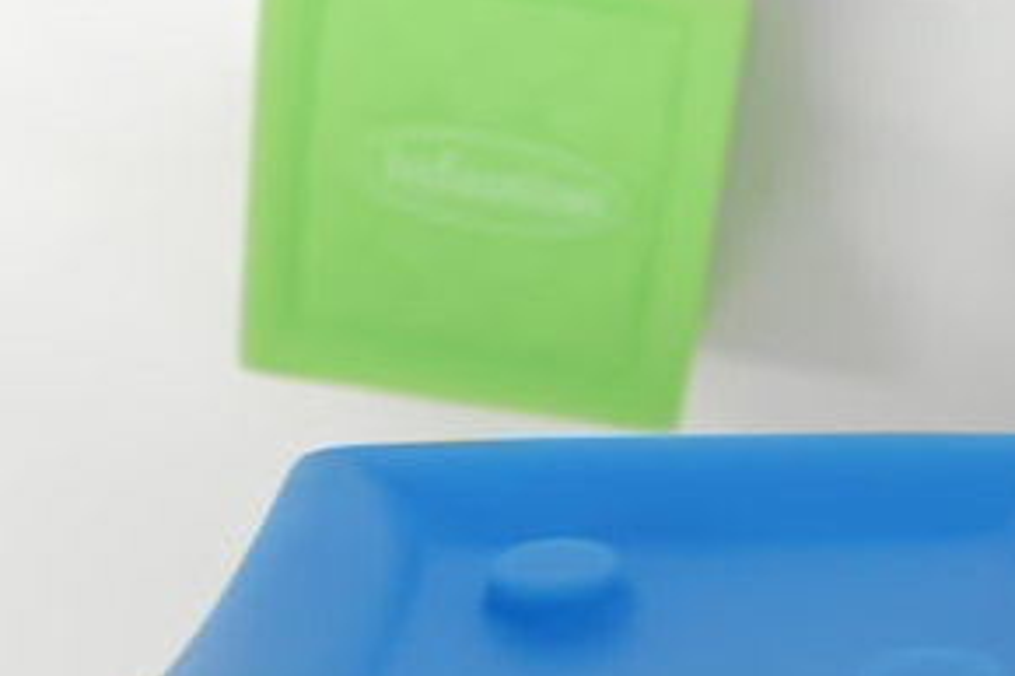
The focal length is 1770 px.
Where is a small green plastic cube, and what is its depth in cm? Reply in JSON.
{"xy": [495, 103], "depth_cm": 20.3}
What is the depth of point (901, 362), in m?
0.26
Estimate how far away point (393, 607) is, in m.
0.09
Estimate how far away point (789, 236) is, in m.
0.26
